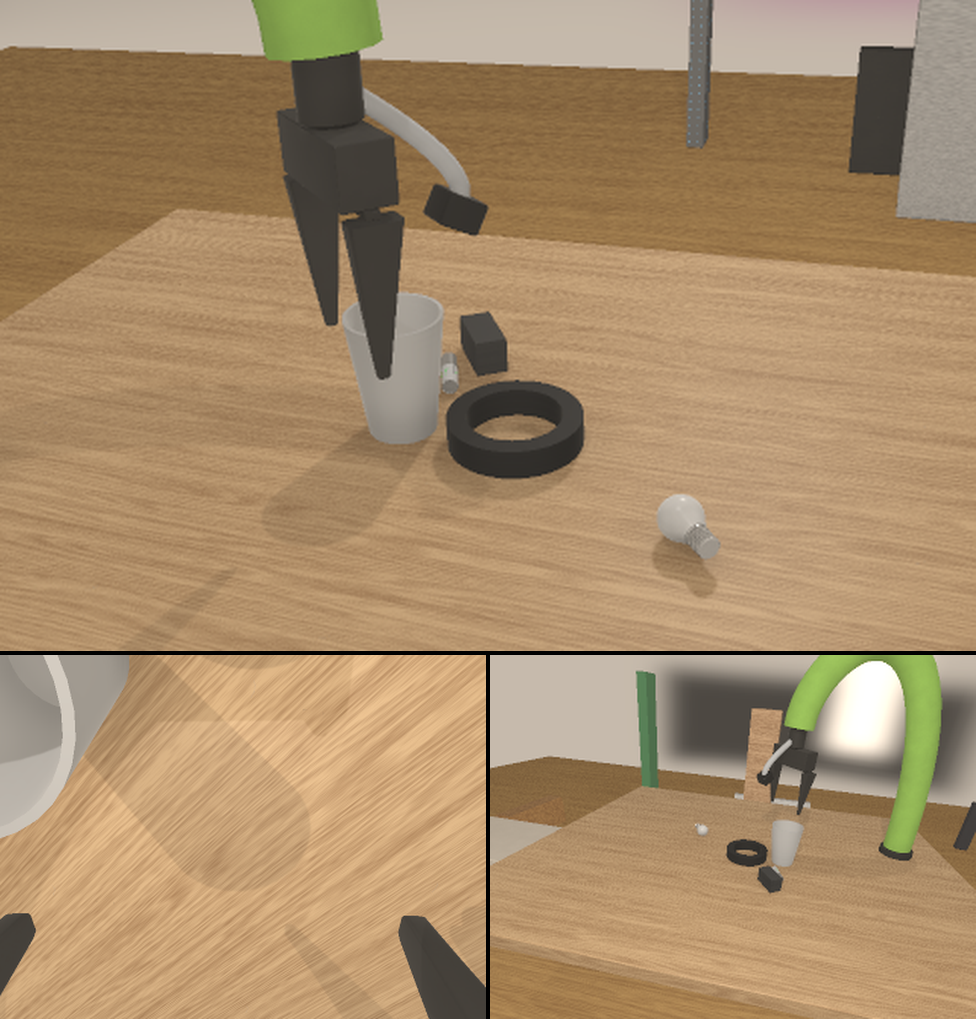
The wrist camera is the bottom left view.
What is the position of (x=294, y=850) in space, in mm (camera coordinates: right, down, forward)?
(32, 9, 233)

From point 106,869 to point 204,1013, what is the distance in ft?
0.498

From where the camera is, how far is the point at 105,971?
28.5cm

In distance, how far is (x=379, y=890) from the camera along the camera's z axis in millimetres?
250

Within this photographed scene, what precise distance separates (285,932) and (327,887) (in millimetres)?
46

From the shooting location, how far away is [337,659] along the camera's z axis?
0.177 meters

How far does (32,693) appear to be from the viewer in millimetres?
180

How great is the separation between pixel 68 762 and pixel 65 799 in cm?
12.8

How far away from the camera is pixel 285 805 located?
217 mm

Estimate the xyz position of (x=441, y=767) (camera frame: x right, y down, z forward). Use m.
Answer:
(0.109, -0.038, 0.206)

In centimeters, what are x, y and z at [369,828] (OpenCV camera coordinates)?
(7.6, -0.5, 22.5)

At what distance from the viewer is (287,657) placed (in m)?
0.177

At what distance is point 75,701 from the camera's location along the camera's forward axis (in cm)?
9.2

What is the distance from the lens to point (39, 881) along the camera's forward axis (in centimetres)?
24.2

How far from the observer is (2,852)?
231 millimetres
